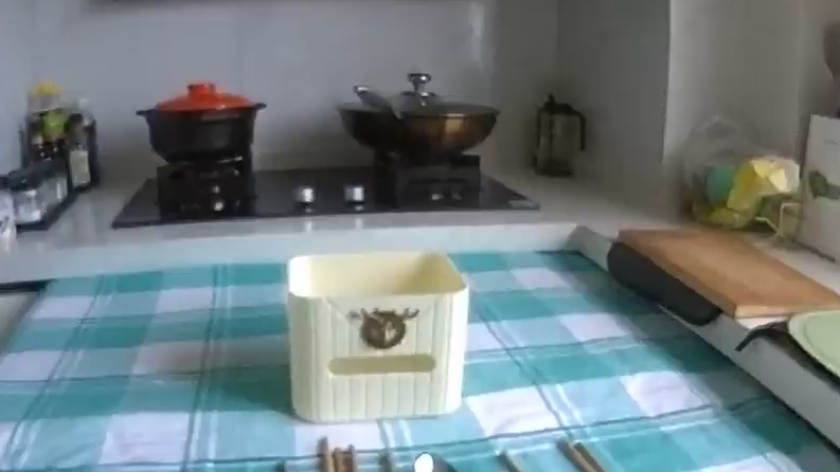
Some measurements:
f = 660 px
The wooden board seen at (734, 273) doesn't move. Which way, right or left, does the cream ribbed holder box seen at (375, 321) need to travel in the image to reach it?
right
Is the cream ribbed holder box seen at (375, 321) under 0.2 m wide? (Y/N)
Y
